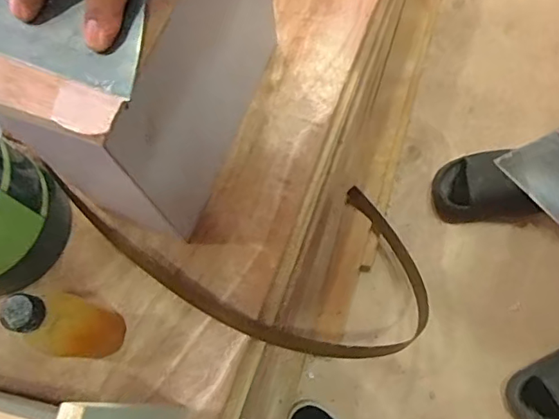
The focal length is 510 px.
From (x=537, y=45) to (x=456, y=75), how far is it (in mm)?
177

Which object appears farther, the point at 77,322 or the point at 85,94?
the point at 77,322

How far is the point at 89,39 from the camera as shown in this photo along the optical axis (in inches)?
10.90

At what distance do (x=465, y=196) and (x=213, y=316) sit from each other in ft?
1.839

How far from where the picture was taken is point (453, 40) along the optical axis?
105.3cm

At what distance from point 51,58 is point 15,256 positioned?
12.87 inches

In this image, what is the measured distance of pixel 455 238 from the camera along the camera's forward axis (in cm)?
92.4

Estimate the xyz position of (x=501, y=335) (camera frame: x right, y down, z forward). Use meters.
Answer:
(0.375, 0.213, 0.852)

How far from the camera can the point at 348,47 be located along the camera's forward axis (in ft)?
2.239

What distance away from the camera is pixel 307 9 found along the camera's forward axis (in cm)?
70.7

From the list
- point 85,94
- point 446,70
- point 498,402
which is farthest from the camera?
point 446,70

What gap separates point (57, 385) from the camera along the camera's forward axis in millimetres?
564

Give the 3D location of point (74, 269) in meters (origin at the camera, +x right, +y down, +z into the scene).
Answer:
(-0.243, 0.072, 0.606)

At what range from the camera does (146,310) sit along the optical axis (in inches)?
22.91

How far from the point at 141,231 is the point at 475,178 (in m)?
0.574

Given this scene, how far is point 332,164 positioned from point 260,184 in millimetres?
114

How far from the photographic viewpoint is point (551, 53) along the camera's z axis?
100.4cm

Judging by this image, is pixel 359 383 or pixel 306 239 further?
pixel 359 383

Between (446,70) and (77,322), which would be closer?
(77,322)

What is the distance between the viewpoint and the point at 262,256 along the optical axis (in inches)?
23.33

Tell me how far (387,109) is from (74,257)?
63.1 centimetres

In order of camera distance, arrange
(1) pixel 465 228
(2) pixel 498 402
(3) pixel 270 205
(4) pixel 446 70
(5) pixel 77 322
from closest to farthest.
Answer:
1. (5) pixel 77 322
2. (3) pixel 270 205
3. (2) pixel 498 402
4. (1) pixel 465 228
5. (4) pixel 446 70

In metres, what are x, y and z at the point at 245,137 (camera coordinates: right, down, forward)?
(-0.044, -0.093, 0.651)
